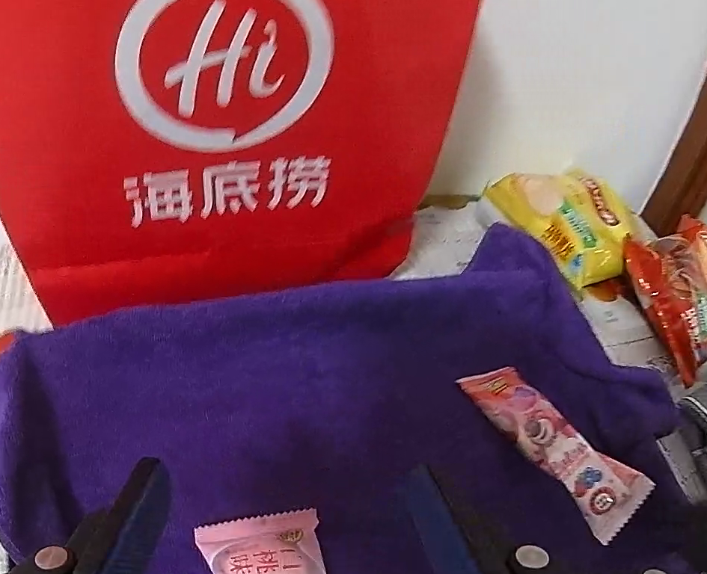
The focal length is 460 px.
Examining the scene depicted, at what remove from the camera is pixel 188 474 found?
189 millimetres

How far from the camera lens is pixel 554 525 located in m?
0.202

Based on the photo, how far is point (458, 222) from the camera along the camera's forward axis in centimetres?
38.3

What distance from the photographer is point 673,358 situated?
1.001 feet

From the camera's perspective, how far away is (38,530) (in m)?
0.134

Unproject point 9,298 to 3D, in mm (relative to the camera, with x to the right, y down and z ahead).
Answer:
(-231, 0, 247)

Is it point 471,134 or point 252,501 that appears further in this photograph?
point 471,134

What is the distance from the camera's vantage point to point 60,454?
173 millimetres

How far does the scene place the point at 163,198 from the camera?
0.194 metres

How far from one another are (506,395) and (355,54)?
0.187 metres

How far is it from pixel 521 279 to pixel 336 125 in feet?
0.530

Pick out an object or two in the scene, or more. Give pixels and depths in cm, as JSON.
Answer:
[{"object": "long pink snack stick", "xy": [557, 451], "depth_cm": 20.7}, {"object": "red paper bag", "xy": [209, 54], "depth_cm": 15.4}, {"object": "purple towel", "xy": [299, 368], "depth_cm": 24.0}]

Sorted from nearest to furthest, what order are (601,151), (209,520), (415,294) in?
(209,520), (415,294), (601,151)

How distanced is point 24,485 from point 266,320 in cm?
14.4

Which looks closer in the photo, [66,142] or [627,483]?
[66,142]

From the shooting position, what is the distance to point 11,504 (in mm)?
132

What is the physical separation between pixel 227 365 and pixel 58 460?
0.099m

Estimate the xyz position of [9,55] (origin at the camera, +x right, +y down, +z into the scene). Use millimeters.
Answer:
(-122, -94, 119)
